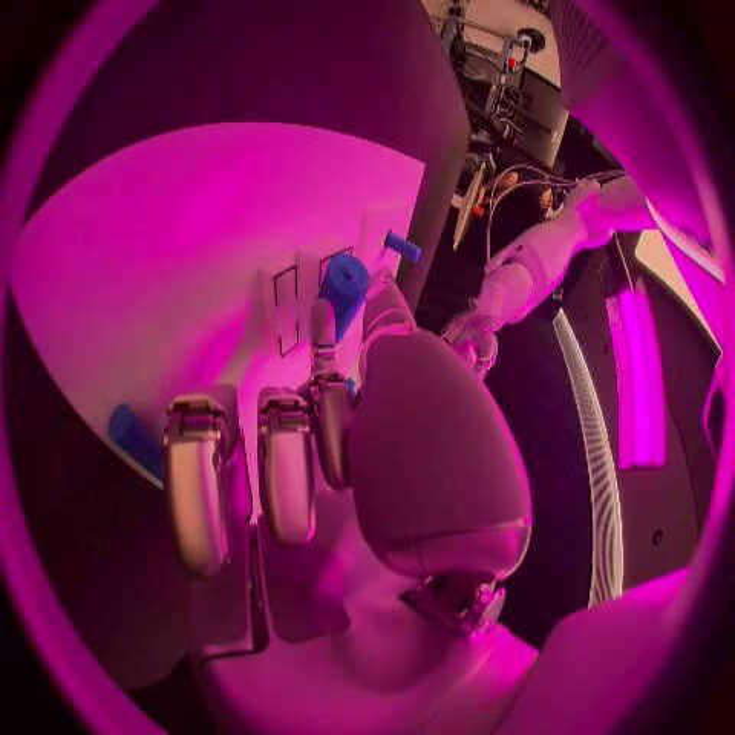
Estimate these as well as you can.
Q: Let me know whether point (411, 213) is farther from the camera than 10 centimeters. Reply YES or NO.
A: YES.
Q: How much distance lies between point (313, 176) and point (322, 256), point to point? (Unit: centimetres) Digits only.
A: 4.4
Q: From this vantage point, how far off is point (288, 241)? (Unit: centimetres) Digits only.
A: 11.8
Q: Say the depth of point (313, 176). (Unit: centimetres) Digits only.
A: 10.8
